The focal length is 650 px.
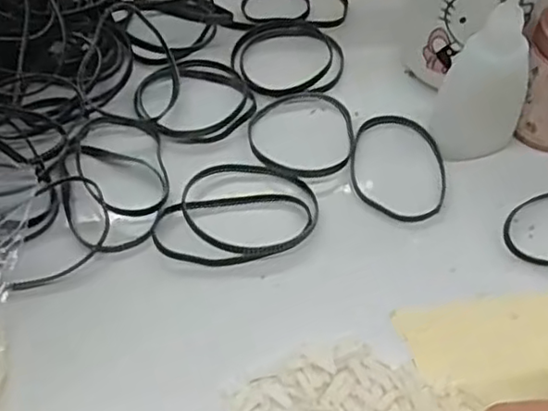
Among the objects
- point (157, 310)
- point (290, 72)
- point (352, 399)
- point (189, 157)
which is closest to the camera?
point (352, 399)

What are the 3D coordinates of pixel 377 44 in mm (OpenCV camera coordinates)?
(63, -98, 396)

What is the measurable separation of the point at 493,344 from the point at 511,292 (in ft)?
0.093

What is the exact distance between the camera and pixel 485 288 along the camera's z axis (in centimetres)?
29.1

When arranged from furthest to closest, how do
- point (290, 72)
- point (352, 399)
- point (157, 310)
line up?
point (290, 72), point (157, 310), point (352, 399)

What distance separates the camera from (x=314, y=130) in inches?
13.79

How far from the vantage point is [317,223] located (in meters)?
0.311

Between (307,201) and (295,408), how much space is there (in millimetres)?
102

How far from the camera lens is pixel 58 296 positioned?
287mm

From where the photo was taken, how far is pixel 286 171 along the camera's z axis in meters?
0.324

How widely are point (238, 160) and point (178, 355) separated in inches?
4.13

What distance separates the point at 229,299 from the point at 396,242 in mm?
84

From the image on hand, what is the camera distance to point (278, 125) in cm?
35.3

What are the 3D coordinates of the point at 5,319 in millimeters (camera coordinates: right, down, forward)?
(-112, 48, 277)

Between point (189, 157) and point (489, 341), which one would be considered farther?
point (189, 157)

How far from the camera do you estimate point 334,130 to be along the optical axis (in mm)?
349

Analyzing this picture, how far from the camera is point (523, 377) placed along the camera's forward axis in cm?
26.3

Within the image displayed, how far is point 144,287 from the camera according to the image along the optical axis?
290mm

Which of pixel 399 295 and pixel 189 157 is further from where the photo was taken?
pixel 189 157

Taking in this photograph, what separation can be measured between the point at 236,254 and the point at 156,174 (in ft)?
0.204

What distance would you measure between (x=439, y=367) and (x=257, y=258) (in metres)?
0.092

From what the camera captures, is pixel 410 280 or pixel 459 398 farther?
pixel 410 280

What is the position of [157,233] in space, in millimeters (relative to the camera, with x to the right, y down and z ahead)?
(-53, 13, 302)
